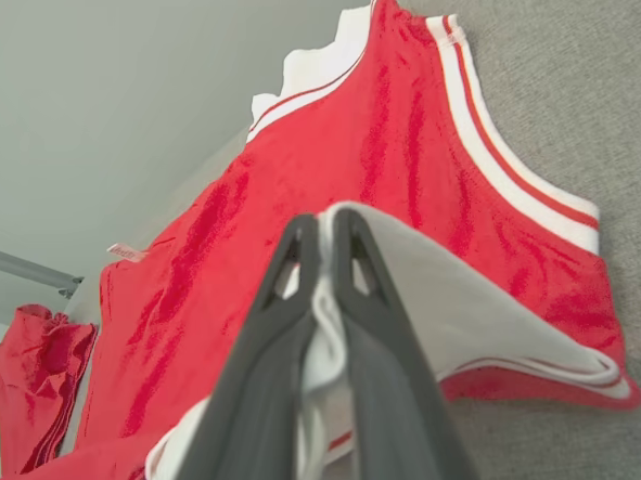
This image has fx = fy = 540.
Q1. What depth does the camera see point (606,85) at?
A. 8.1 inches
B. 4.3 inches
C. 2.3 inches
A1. A. 8.1 inches

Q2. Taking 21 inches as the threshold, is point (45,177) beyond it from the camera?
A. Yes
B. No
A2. A. Yes

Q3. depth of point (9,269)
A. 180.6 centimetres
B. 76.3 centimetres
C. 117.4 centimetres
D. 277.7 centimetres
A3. C. 117.4 centimetres

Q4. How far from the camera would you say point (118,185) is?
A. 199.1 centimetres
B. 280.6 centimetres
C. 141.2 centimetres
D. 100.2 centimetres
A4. D. 100.2 centimetres

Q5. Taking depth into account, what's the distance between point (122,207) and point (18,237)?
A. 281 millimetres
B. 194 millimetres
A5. A. 281 millimetres

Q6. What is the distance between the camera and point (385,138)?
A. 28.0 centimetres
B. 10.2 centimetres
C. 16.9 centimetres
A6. A. 28.0 centimetres

